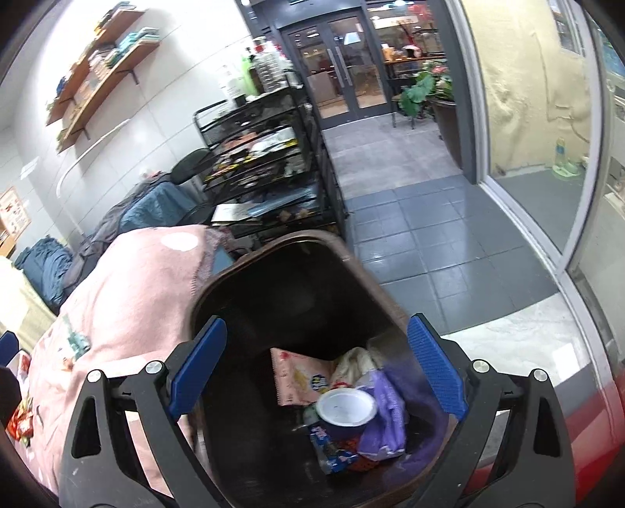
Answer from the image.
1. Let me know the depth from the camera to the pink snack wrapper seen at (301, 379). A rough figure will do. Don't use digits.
three hundred sixty-six millimetres
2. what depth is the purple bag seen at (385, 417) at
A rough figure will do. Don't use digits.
two hundred ninety-five millimetres
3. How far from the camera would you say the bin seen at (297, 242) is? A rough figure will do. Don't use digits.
two hundred ninety-eight millimetres
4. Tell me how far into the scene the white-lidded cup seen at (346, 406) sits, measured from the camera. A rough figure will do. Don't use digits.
three hundred twenty-three millimetres
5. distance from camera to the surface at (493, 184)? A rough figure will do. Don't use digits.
one thousand eighty-one millimetres
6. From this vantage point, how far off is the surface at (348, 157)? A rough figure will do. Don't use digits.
two thousand four hundred fifty-nine millimetres
